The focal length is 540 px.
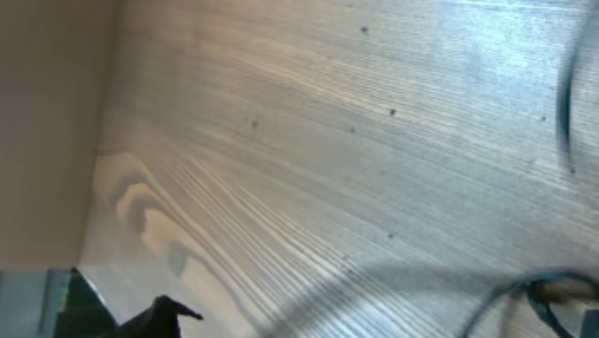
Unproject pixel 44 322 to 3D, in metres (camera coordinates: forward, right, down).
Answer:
(2.416, -1.014, 0.615)

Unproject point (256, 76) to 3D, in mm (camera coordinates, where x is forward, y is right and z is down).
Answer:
(577, -42, -97)

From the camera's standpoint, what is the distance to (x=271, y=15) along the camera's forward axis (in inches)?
21.97

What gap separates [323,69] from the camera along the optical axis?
0.494 m

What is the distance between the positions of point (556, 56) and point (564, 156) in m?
0.064

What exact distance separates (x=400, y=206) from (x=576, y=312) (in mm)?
151

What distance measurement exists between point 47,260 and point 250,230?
508 mm

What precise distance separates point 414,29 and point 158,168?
1.469ft

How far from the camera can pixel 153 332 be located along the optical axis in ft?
0.297

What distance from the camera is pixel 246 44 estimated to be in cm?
59.3

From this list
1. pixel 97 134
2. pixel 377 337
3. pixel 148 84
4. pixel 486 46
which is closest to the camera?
pixel 486 46

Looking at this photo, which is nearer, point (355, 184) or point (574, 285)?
point (574, 285)

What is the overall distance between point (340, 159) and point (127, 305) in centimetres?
47.5

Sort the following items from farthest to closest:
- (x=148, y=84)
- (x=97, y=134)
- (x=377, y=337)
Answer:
(x=97, y=134)
(x=148, y=84)
(x=377, y=337)

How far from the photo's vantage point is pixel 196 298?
66.0 centimetres

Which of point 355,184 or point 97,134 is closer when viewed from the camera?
point 355,184

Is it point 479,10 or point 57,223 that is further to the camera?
point 57,223

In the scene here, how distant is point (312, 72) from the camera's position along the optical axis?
0.507 m

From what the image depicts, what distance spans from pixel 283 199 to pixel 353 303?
128mm

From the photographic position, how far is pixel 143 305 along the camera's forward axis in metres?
0.772

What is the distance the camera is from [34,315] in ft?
7.799

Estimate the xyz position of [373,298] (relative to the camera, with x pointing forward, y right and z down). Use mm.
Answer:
(439, 61, 104)

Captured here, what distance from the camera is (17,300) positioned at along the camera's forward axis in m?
2.315
